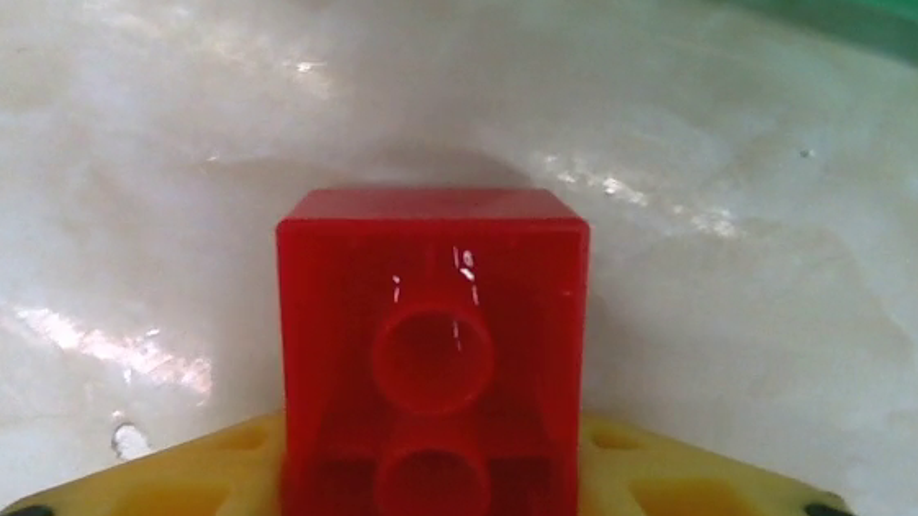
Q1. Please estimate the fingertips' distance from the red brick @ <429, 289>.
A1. Something like 4 centimetres.

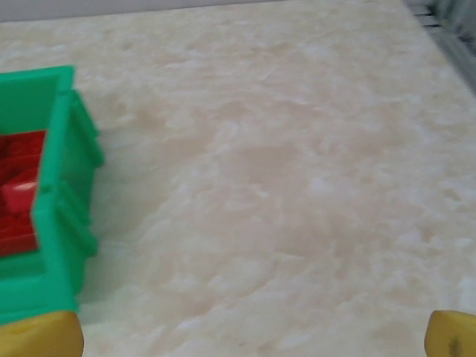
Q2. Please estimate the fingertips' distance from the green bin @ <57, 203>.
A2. Something like 16 centimetres.

